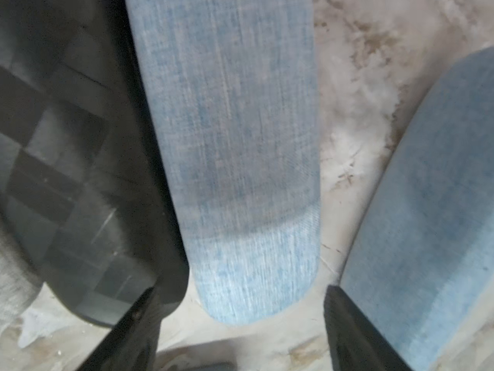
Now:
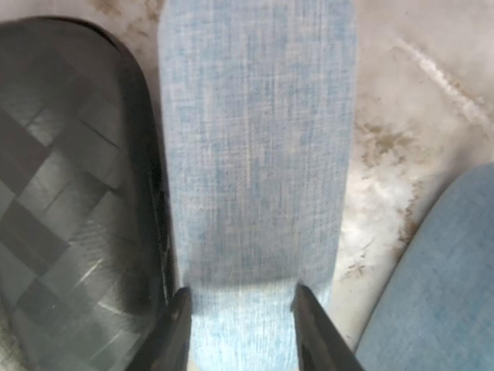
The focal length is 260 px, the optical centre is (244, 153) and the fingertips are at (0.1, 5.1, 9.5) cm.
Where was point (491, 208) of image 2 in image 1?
[472, 85]
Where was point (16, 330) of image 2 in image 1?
[9, 219]
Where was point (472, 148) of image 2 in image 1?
[452, 52]
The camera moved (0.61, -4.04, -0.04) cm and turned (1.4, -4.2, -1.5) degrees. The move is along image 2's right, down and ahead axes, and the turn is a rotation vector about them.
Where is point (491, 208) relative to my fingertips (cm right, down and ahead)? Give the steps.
Match in image 1: (472, 85)
Lens distortion: small
Corrected for the turn = (472, 85) rotated by (-1.4, 4.2, 1.5) degrees = (508, 94)
Disparity in y = 94 - 208 = -114 px
Pixels from centre = 94 - 153 = -59 px
Depth = (focal length × move down - pixels from centre × move ahead) / disparity = (260 × (-4.04) - (-59) × (-0.04)) / (-114) = (-1050.4 - 2.36) / (-114) = -1052.76 / (-114) = 9.2 cm
Right of the camera ≈ 8.8 cm
Down from the camera ≈ 1.8 cm
Offset = (right, down, depth) - fingertips = (8.8, 1.8, 9.2) - (0.1, 5.1, 9.5) = (8.7, -3.3, -0.3) cm
Between the fingers? no
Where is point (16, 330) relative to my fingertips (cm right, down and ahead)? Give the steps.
Match in image 1: (9, 219)
Lens distortion: small
Corrected for the turn = (9, 219) rotated by (-1.4, 4.2, 1.5) degrees = (39, 216)
Disparity in y = 216 - 330 = -114 px
Pixels from centre = 216 - 153 = 63 px
Depth = (focal length × move down - pixels from centre × move ahead) / disparity = (260 × (-4.04) - 63 × (-0.04)) / (-114) = (-1050.4 - (-2.52)) / (-114) = -1047.88 / (-114) = 9.2 cm
Right of the camera ≈ -8.1 cm
Down from the camera ≈ 5.8 cm
Offset = (right, down, depth) - fingertips = (-8.1, 5.8, 9.2) - (0.1, 5.1, 9.5) = (-8.2, 0.7, -0.3) cm
Between the fingers? no
